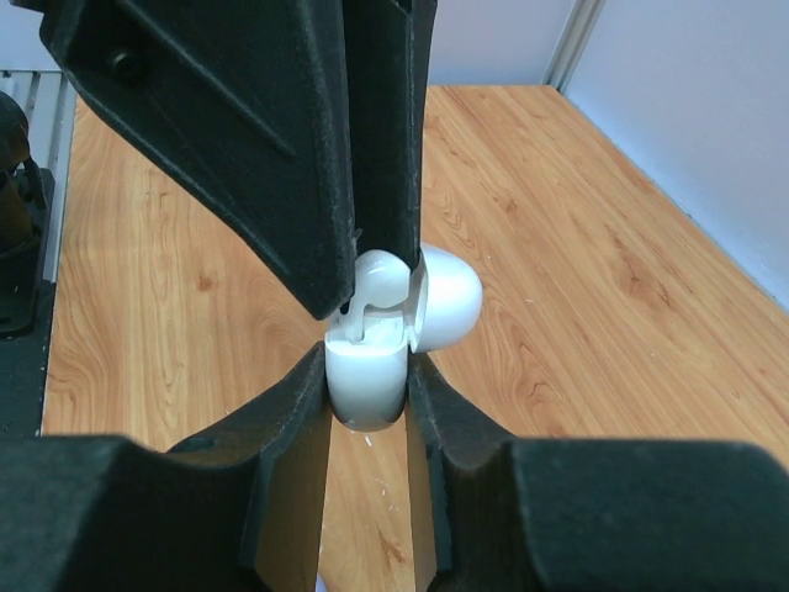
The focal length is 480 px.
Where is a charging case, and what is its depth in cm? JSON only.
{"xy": [365, 392], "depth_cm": 11.2}
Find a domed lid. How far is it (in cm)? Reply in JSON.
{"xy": [451, 299], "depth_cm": 11.1}
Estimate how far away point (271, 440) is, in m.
0.076
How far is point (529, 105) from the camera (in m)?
0.756
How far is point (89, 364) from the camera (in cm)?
35.3
